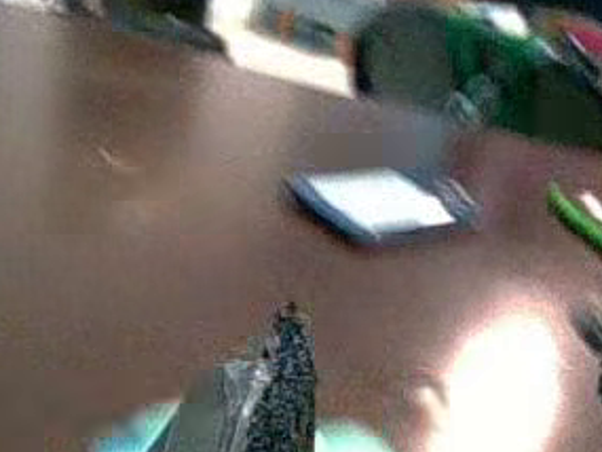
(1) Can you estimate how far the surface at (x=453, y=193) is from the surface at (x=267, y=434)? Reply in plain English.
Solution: A string stretched from the surface at (x=267, y=434) to the surface at (x=453, y=193) would measure 52.2 centimetres.
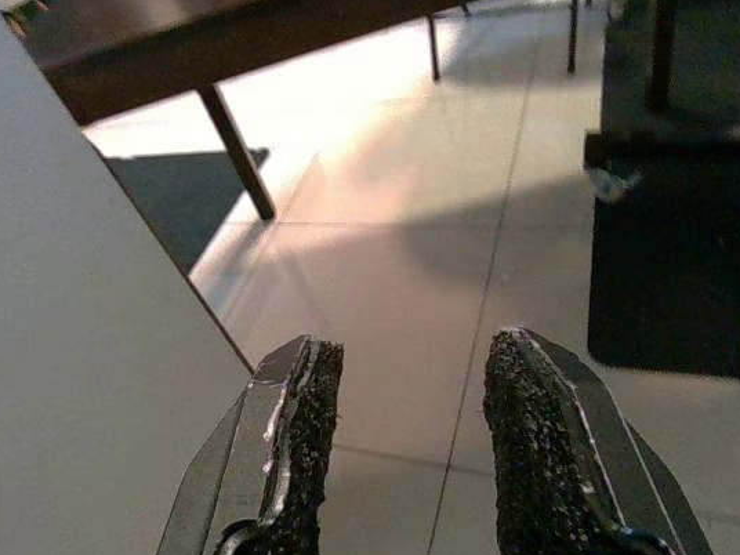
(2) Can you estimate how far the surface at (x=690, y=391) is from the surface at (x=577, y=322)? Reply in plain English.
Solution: A string stretched from the surface at (x=577, y=322) to the surface at (x=690, y=391) would measure 19.1 centimetres.
